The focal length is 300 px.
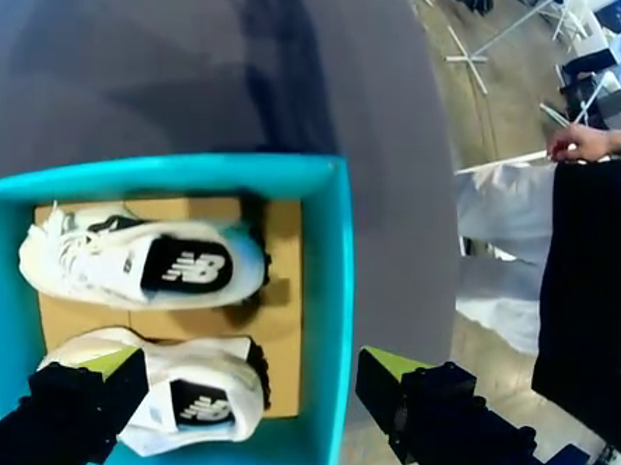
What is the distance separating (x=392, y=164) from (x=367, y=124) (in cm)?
6.2

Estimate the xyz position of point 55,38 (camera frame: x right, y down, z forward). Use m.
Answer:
(-0.396, -0.337, 0.267)

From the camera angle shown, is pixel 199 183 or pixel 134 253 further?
pixel 199 183

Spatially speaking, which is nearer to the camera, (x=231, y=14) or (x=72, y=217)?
(x=72, y=217)

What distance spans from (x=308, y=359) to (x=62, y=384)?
0.952 feet

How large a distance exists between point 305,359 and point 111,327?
0.240 meters

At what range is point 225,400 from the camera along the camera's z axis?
26.9cm

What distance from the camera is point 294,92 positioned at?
35.4 cm

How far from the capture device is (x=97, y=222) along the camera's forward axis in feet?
0.789

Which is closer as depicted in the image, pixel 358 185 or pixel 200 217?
pixel 200 217

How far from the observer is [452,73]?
1375mm

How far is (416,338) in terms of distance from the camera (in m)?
0.389

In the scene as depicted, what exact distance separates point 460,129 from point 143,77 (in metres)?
1.517

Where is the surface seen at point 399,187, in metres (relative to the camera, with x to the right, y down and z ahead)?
(0.121, -0.059, 0.384)

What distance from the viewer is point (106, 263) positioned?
0.203 metres

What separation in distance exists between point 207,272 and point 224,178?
9.7 centimetres

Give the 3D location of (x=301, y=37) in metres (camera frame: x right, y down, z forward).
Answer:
(0.000, -0.282, 0.360)

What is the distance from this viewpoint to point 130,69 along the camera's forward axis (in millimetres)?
303

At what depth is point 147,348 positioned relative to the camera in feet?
0.903

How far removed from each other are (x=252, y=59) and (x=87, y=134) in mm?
244

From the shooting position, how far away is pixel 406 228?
0.385 m
